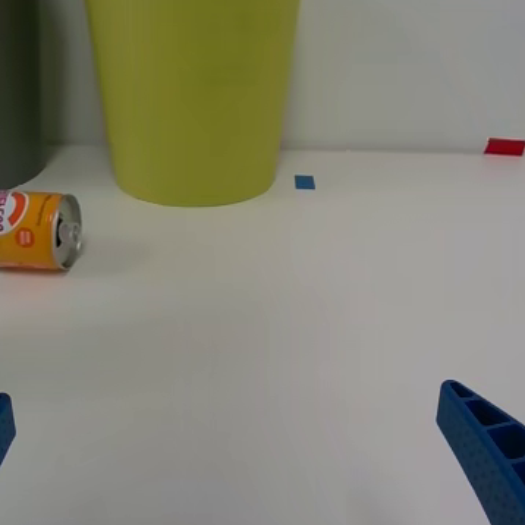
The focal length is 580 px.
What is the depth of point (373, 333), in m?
0.345
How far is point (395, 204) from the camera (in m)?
0.524
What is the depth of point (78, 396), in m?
0.290
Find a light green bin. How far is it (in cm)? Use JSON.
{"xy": [192, 41], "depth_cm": 43.9}
